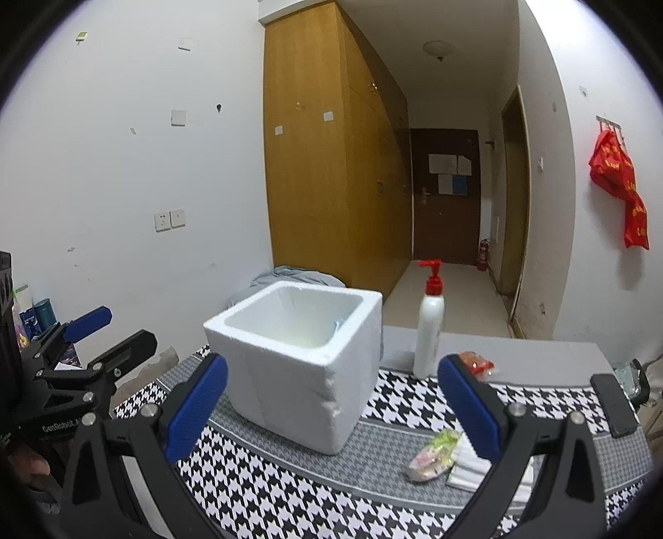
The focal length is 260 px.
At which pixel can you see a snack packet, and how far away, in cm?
(432, 454), 22.3 cm

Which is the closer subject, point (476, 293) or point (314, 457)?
point (314, 457)

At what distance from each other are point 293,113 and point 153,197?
0.991m

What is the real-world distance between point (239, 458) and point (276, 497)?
0.078 meters

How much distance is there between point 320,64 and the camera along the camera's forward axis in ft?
3.754

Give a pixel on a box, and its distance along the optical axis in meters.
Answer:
[302,364], 0.221 meters

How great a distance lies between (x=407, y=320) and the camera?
6.818 ft

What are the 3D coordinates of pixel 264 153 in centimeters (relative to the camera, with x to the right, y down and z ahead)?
(-45.3, -87.3, 151.9)

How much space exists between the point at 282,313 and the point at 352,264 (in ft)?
3.874

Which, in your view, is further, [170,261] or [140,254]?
[170,261]

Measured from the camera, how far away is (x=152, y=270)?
95.2cm

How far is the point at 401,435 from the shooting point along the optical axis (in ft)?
0.947

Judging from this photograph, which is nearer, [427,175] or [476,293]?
[476,293]

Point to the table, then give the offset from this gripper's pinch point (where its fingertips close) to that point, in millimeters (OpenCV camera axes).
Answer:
(289, 489), offset (-51, 204, 90)

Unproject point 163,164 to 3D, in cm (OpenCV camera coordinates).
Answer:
(-78.9, -55.0, 90.3)

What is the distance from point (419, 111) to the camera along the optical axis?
298.8 centimetres

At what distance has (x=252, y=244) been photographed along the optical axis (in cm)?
156.3

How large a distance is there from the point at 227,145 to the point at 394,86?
229.9 centimetres

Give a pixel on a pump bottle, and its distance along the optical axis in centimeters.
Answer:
[429, 327], 36.1 centimeters

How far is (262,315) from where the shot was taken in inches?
14.44

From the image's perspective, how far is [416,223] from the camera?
361.2 cm
